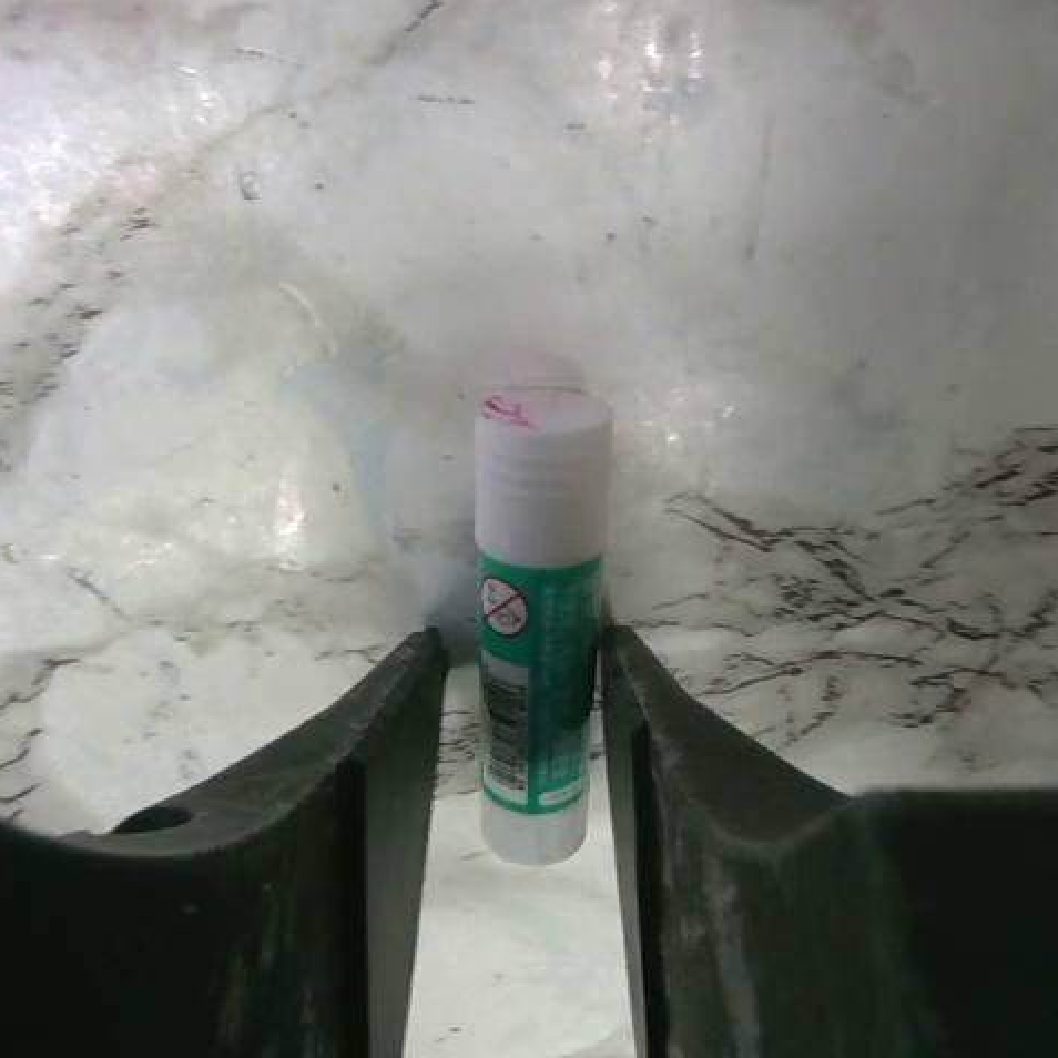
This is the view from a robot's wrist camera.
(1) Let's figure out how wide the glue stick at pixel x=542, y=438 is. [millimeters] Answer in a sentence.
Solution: Width-wise, the glue stick at pixel x=542, y=438 comes in at 19 millimeters.
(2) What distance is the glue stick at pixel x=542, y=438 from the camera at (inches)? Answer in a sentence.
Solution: The distance from the camera to the glue stick at pixel x=542, y=438 is 4.9 inches.
